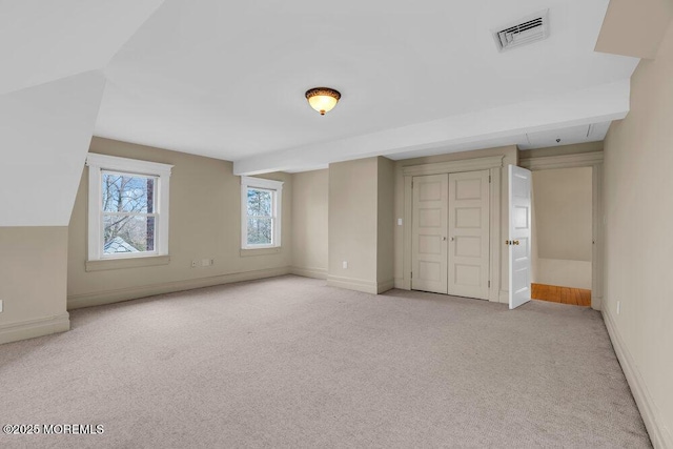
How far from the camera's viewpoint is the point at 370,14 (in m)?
1.92

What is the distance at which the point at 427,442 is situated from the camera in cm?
176

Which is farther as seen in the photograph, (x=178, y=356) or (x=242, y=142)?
(x=242, y=142)

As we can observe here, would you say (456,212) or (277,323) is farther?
(456,212)

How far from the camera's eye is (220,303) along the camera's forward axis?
4676mm

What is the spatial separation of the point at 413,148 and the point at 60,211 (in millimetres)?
3962

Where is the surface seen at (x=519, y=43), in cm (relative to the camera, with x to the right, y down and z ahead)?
(123, -121, 220)

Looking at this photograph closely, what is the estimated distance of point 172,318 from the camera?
3.97 m

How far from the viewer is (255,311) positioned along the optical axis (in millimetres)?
4270

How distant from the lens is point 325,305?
463 centimetres

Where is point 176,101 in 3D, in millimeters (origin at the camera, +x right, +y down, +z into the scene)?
(-1576, -1209, 3240)

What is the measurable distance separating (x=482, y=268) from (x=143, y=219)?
208 inches

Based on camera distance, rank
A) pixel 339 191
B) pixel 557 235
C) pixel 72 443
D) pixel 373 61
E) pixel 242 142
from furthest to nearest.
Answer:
pixel 557 235
pixel 339 191
pixel 242 142
pixel 373 61
pixel 72 443

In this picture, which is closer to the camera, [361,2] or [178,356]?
[361,2]

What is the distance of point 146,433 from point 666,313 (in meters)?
2.82

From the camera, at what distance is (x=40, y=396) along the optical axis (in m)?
2.18

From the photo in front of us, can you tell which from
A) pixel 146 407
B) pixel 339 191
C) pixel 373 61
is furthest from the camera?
pixel 339 191

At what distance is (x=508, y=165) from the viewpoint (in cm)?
463

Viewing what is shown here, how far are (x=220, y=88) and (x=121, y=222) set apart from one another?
10.4ft

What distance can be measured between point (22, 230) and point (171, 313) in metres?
1.73

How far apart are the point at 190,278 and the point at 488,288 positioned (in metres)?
4.83

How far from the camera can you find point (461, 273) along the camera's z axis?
17.0 ft

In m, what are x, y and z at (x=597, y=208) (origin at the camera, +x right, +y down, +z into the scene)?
(3.55, -0.21, 4.48)
